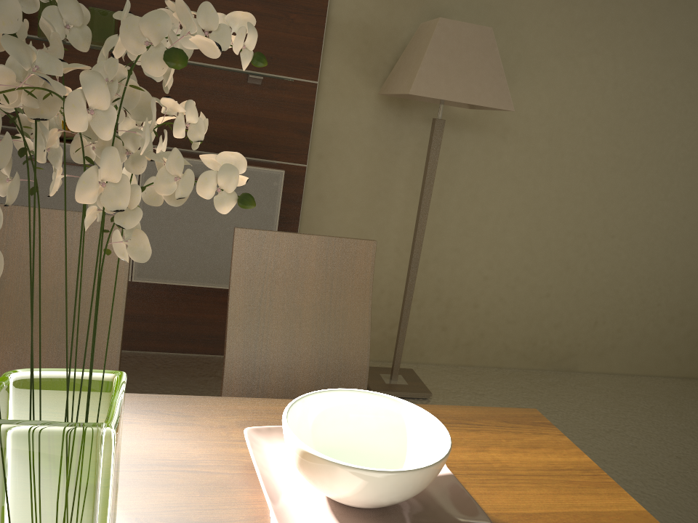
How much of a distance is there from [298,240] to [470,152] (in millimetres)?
2116

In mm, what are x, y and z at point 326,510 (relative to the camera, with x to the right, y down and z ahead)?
(-29, 326, 845)

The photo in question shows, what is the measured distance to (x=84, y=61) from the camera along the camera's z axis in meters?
2.89

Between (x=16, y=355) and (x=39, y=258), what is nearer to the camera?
(x=39, y=258)

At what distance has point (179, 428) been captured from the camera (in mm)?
1020

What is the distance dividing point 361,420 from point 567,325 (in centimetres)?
315

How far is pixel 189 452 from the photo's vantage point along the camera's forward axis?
3.13 ft

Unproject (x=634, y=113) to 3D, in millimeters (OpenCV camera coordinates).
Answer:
(1594, -826, 3614)

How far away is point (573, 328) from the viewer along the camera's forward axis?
3.87 metres

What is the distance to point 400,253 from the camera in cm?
350

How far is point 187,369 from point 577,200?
2324 mm

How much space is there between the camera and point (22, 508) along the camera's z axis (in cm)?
51

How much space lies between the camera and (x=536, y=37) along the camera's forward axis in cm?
338

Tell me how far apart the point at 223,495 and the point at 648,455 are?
2.70 meters

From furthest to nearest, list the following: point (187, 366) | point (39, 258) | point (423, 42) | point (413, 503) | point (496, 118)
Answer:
point (496, 118) → point (187, 366) → point (423, 42) → point (413, 503) → point (39, 258)

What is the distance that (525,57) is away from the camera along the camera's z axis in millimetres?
3391

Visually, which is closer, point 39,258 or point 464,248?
point 39,258

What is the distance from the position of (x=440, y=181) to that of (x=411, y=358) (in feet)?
3.32

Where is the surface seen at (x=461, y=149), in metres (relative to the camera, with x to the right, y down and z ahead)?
(0.60, -0.59, 3.44)

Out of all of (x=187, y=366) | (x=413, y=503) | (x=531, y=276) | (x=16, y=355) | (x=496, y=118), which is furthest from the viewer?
(x=531, y=276)

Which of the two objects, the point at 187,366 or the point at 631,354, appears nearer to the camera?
the point at 187,366

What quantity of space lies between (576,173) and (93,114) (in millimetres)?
3529

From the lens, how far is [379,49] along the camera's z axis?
3.21m
